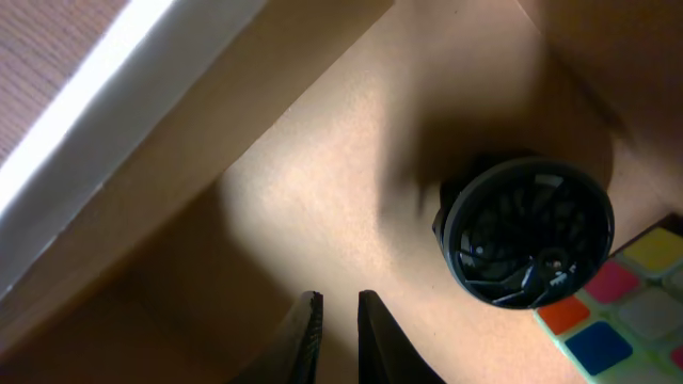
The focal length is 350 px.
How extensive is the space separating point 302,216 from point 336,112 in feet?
0.138

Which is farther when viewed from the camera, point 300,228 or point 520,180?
point 300,228

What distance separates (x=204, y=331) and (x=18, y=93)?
11.8 centimetres

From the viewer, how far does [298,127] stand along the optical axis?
0.417 ft

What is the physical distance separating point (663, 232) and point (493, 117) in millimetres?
75

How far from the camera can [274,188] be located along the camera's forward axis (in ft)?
0.440

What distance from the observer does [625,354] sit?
0.352 ft

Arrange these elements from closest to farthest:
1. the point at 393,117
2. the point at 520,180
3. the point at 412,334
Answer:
the point at 520,180 → the point at 393,117 → the point at 412,334

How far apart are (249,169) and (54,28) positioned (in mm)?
84

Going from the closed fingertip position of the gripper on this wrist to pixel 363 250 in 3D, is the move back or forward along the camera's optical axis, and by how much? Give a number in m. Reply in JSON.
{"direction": "forward", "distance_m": 0.044}

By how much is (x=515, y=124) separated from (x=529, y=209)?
3.4 cm

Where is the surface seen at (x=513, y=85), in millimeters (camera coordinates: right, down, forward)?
(60, -36, 118)

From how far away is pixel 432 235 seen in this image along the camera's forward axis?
0.135m

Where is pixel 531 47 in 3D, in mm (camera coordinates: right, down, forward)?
(65, -48, 115)

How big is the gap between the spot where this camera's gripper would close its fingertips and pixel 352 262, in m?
0.046

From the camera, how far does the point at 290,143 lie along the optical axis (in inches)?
5.08

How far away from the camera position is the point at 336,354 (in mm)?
152

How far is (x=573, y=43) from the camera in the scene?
4.22 inches

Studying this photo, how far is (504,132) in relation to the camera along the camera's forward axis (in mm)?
122

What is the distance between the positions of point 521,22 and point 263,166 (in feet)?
0.334

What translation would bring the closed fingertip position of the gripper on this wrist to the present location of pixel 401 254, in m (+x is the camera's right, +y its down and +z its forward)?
(0.025, -0.009, 0.043)

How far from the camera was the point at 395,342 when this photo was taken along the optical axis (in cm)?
6.7

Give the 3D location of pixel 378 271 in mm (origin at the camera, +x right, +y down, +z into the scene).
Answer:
(16, 33, 141)

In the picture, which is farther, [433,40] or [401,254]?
[401,254]

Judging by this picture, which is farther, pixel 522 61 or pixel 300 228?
pixel 300 228

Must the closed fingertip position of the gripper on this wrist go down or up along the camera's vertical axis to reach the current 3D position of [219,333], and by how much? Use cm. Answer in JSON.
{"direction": "down", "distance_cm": 2.7}

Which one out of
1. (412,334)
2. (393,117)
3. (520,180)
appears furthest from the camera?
(412,334)
